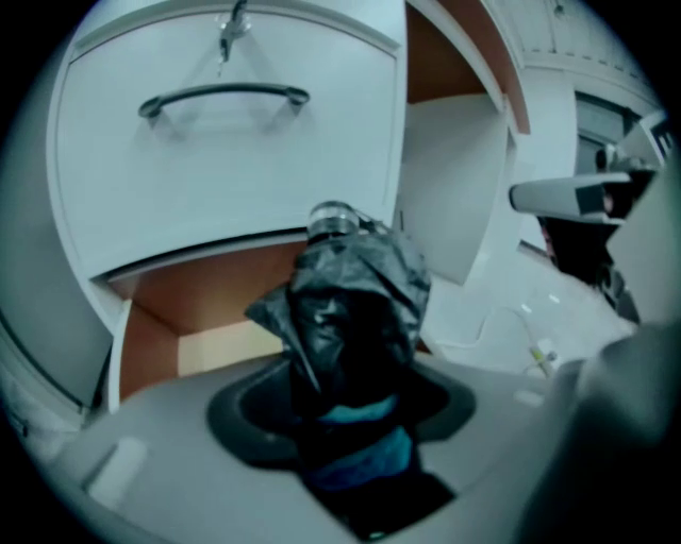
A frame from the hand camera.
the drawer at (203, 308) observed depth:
14.7 cm
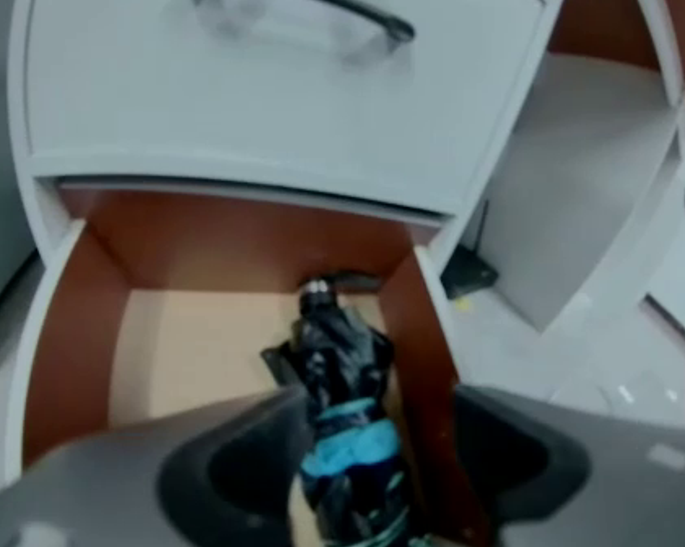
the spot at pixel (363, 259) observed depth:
21.9 cm
